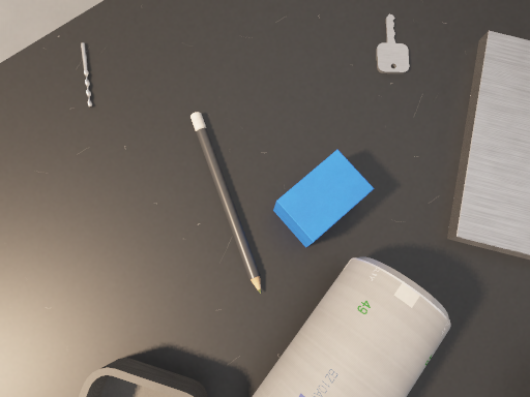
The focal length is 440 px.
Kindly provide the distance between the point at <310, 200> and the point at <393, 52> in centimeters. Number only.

14.1

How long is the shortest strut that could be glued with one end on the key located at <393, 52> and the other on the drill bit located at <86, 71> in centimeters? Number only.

20.7

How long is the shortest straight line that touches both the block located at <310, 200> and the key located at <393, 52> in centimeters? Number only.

8.2

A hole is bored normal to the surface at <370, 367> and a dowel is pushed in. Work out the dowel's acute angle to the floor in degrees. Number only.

90

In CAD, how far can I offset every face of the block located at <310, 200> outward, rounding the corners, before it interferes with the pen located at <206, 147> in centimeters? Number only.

2.3

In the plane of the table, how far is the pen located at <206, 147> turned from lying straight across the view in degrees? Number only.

69

